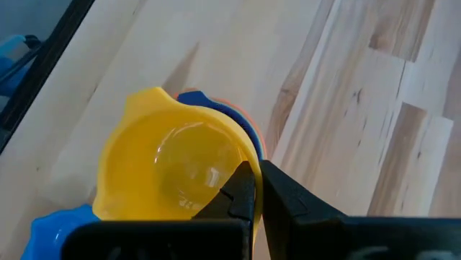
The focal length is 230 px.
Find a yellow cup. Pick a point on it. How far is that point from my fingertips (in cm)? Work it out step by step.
Where the fingertips would meet: at (257, 170), depth ≈ 10.9 cm
Yellow cup: at (178, 147), depth ≈ 12.5 cm
Ahead = object depth - fingertip depth = 12.5 - 10.9 = 1.6 cm
Right of the fingertips ≈ -4.1 cm
Down from the fingertips ≈ -1.0 cm
Straight-line distance = √(ahead² + right² + down²) = √(1.6² + (-4.1)² + (-1.0)²) = 4.5 cm
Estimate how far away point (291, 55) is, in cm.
22.0
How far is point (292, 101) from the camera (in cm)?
21.1
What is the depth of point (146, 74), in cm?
22.3
